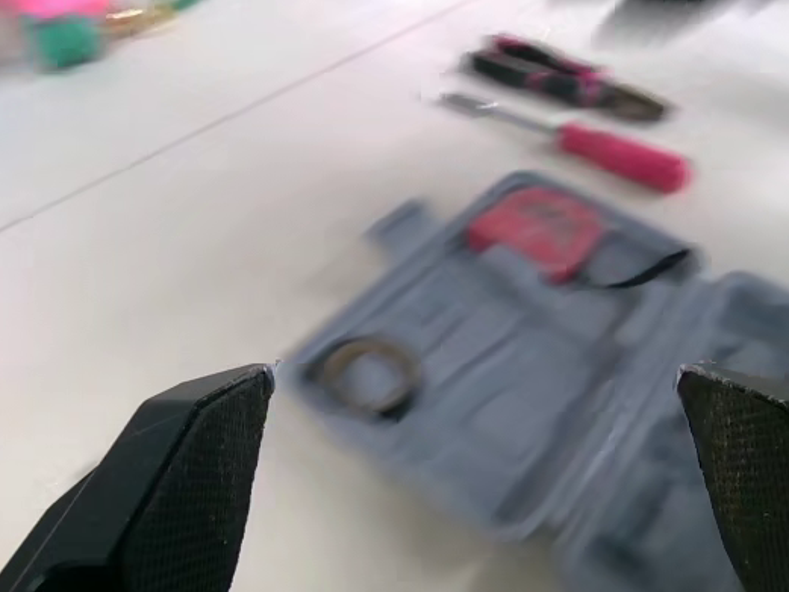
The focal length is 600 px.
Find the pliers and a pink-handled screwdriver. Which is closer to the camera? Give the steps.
Pliers: pixel (517, 62), depth ≈ 45.8 cm
Pink-handled screwdriver: pixel (627, 158), depth ≈ 38.1 cm
Depths: 38.1 < 45.8
Answer: pink-handled screwdriver
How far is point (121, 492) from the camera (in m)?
0.061
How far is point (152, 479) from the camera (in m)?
0.063
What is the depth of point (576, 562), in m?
0.202
